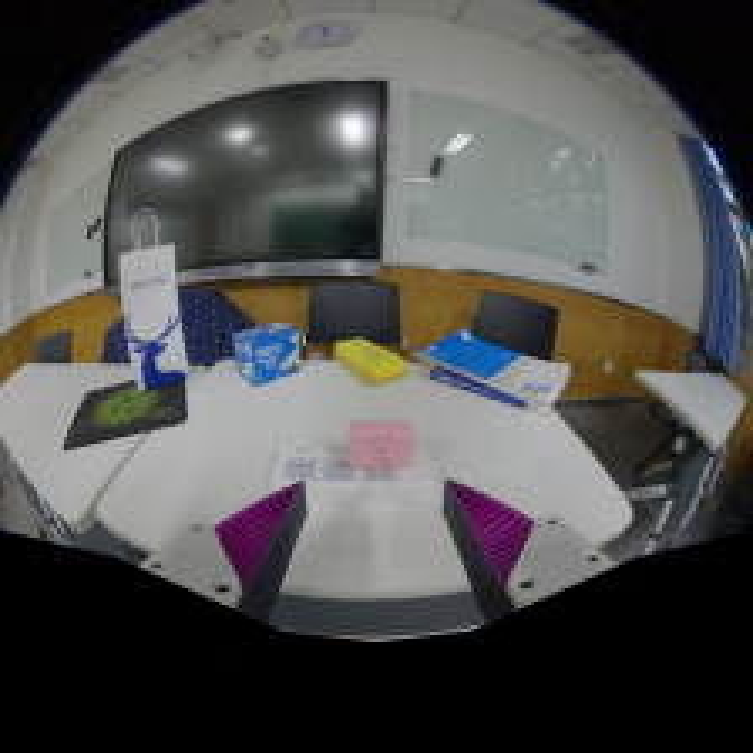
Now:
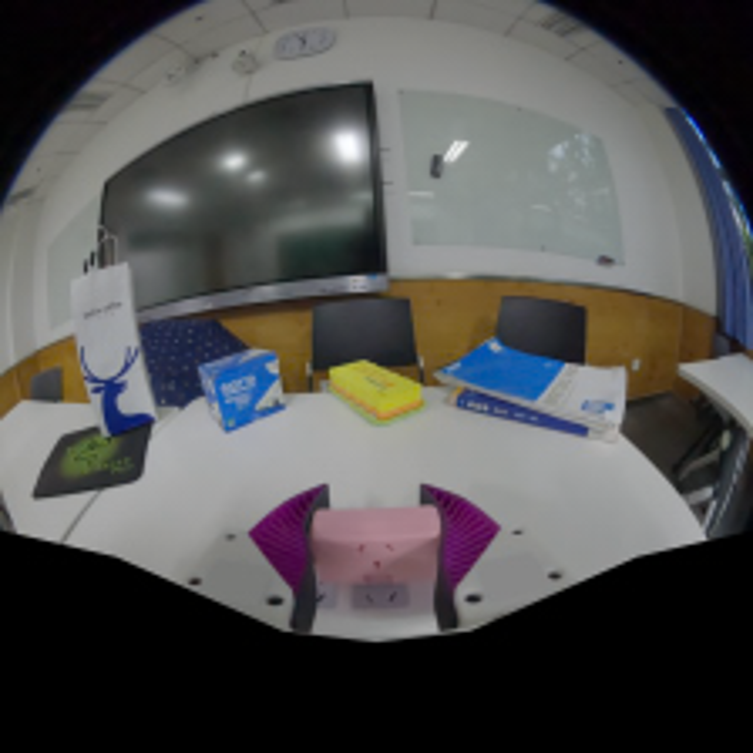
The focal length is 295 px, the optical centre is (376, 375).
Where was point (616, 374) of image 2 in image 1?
[561, 368]
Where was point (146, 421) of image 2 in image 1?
[178, 378]
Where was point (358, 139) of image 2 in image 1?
[366, 133]
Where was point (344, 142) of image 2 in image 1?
[353, 135]
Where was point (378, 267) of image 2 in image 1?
[372, 253]
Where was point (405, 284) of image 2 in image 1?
[395, 271]
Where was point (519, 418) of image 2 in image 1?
[475, 391]
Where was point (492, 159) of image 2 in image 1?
[490, 164]
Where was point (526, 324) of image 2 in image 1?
[501, 318]
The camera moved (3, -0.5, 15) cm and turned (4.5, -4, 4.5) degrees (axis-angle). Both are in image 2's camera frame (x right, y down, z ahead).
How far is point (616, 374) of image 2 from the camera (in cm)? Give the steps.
In image 1: (561, 368)
Lens distortion: too large to triangulate
Depth: about 39.5 cm
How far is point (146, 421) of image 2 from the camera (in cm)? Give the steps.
In image 1: (178, 378)
Lens distortion: too large to triangulate
Depth: about 39.4 cm
